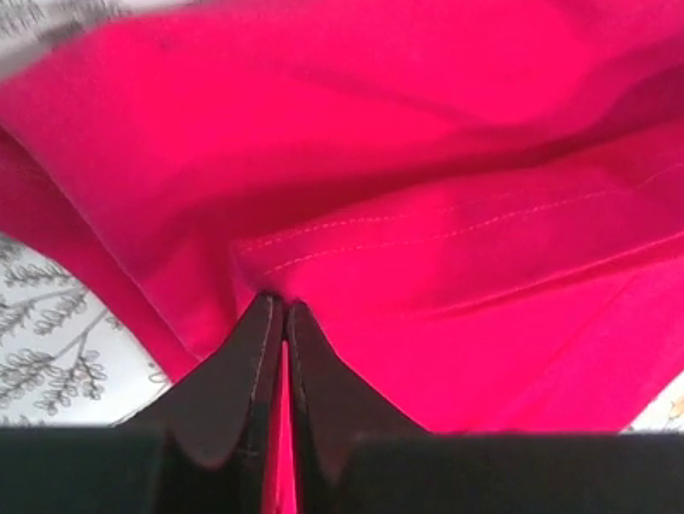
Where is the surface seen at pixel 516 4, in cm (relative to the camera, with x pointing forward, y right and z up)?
(17.6, 4.5, 6.5)

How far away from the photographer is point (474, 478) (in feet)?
0.107

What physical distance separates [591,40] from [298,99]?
0.087 metres

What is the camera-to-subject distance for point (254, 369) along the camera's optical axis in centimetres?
9.9

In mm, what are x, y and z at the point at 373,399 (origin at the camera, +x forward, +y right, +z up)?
(90, 4, -19)

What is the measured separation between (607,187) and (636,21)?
0.046 meters

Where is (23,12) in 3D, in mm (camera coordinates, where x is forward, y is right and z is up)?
(137, -68, 52)

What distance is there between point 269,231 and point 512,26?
0.084 m

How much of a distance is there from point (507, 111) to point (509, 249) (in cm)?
4.2

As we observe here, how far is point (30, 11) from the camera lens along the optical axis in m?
0.138

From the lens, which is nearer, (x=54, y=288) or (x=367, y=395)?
(x=367, y=395)

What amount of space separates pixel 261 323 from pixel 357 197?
7.1 centimetres

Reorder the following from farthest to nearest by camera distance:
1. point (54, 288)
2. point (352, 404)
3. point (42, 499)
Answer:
1. point (54, 288)
2. point (352, 404)
3. point (42, 499)

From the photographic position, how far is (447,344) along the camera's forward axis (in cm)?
23.1

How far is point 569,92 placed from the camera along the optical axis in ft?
0.664

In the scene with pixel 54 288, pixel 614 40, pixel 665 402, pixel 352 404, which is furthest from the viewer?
pixel 665 402

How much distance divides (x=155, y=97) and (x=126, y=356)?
0.083 m

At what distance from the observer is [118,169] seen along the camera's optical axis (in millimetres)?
147

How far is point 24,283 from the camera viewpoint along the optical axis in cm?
16.9

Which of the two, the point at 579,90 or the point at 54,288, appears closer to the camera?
the point at 54,288

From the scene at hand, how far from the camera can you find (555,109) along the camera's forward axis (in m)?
0.203

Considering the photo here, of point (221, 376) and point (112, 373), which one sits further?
point (112, 373)

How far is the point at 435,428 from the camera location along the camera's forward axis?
248 mm
